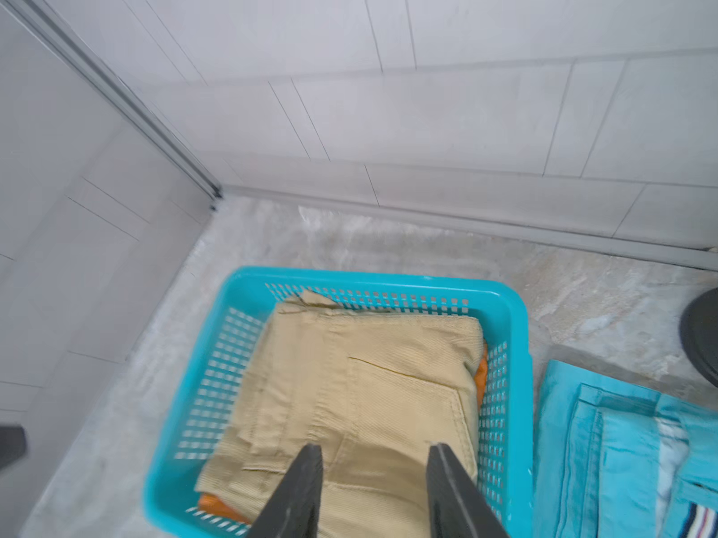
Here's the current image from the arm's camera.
Query: Compute the depth of the turquoise pants at 632,456 in camera coordinates. Report lengths in centimetres. Leave out the unit.
Result: 23.7
Query: I'd like the distance from the camera to point 520,444. Report lengths in centimetres. Leave out the unit.
Result: 21.3
Query: What depth does the camera see point 448,270 at (centimetres)? Leave out the unit.
Result: 40.9
Query: How far would I have to move to get from point 470,144 to the turquoise pants at 632,456 in a straight line (centimetres)? Leave out the unit.
Result: 31.2
